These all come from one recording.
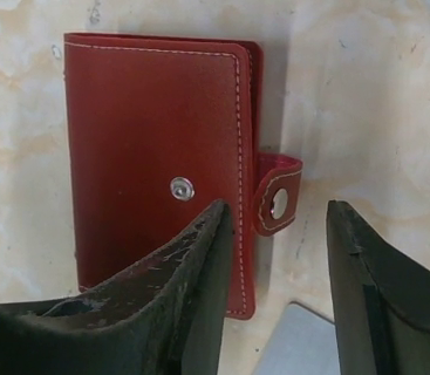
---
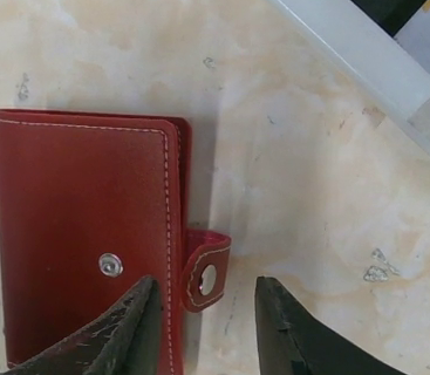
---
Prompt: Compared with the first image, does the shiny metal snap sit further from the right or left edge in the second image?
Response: right

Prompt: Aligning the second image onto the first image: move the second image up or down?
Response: up

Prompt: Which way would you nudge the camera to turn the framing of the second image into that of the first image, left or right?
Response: left

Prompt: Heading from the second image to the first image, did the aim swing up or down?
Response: down

